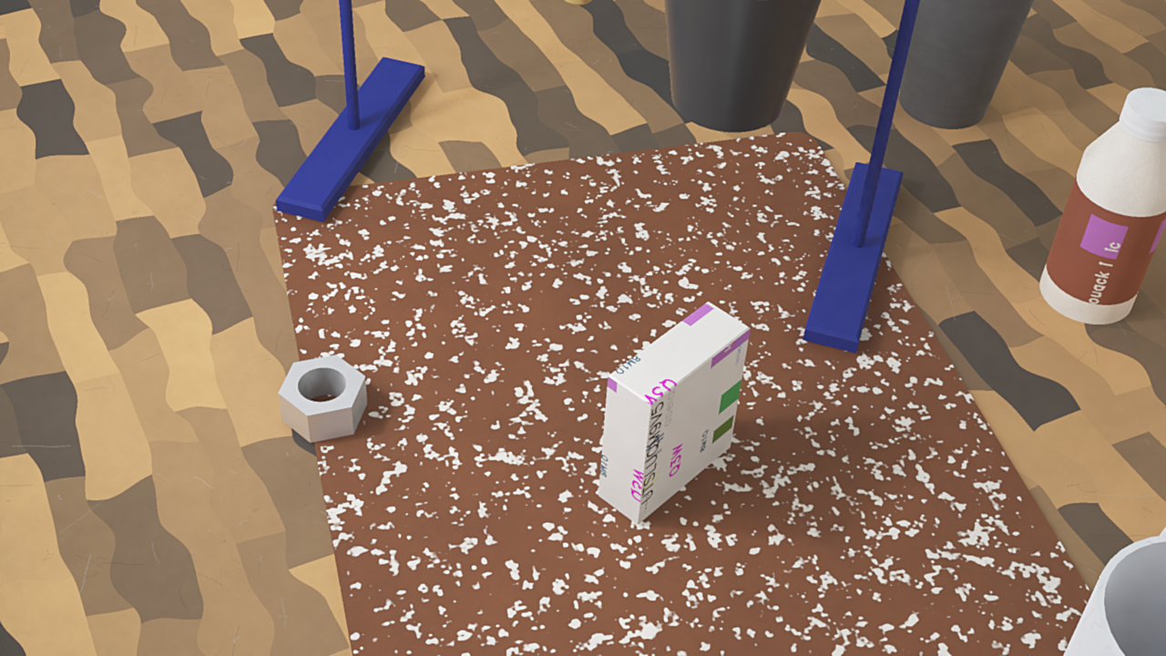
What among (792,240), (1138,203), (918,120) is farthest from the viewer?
(918,120)

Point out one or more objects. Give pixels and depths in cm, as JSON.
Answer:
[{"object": "box", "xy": [671, 411], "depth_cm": 70.0}]

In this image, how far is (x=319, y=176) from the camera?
2.966ft

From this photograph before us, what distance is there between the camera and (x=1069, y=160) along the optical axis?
3.192ft

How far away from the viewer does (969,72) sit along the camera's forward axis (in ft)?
3.13

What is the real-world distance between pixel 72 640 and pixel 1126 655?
1.539ft

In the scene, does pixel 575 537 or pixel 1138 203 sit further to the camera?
pixel 1138 203

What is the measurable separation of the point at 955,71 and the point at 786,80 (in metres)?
0.24

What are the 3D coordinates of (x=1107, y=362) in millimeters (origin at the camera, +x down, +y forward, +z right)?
(19, 840, 290)

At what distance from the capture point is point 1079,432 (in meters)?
0.80

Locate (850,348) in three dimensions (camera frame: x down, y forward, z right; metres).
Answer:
(0.011, 0.829, 0.146)

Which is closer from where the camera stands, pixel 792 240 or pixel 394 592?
pixel 394 592

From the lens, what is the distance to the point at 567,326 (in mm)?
838

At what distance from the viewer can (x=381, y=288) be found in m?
0.85

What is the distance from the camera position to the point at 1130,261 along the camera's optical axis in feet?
2.72

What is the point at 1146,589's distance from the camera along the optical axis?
63.7 cm

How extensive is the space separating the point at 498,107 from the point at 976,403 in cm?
36.7

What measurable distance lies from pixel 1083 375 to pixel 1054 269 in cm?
6.7
